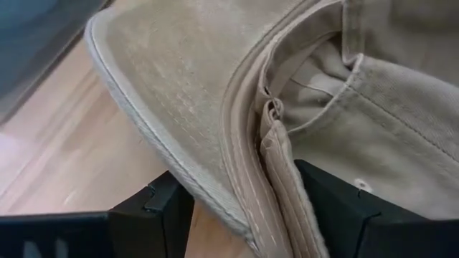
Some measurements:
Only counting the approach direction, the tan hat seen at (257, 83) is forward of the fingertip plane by 2.0cm.
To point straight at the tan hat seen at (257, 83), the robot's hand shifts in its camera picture up.
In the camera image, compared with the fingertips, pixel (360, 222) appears lower.
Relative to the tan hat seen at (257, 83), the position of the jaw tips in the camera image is lower.
